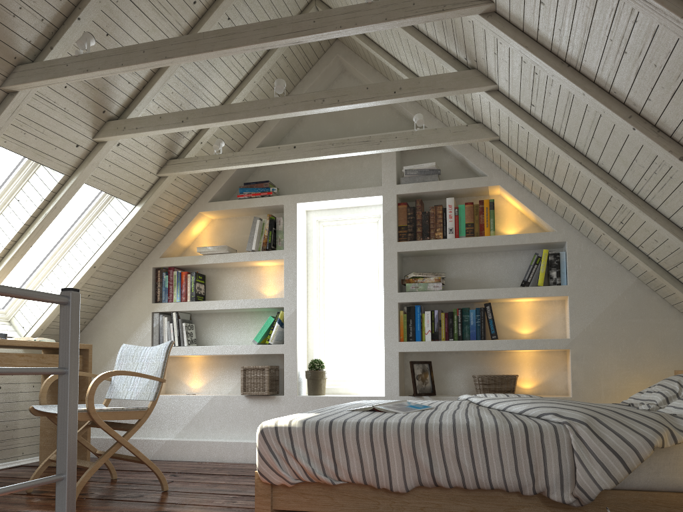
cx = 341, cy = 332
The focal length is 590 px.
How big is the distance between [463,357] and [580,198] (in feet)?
4.22

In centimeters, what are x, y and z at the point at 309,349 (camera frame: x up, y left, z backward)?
(-12, 23, -417)

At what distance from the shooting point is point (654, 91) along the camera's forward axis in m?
1.74

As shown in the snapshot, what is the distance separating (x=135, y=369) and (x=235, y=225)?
4.99ft

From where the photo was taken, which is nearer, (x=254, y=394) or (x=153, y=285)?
(x=254, y=394)

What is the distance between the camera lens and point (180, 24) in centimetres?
302

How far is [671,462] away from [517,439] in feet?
1.43

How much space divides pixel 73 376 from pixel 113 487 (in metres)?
2.01

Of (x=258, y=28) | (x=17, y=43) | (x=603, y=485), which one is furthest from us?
(x=17, y=43)

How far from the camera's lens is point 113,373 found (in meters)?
2.86

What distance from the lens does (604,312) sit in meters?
3.47

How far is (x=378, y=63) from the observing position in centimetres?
376

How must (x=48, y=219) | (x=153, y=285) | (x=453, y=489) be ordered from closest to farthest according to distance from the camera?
(x=453, y=489)
(x=48, y=219)
(x=153, y=285)

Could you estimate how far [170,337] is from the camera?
4.26 metres

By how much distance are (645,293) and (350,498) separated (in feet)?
7.85

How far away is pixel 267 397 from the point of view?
401 cm

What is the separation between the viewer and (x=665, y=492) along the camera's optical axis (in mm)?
1727

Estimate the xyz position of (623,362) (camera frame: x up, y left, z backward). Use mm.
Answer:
(-176, -1648, -3423)

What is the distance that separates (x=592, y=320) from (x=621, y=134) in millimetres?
1585

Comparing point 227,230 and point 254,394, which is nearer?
point 254,394

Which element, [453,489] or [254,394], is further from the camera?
[254,394]

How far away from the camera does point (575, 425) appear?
173 cm

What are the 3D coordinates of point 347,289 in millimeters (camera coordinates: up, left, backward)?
(311, -41, -4286)
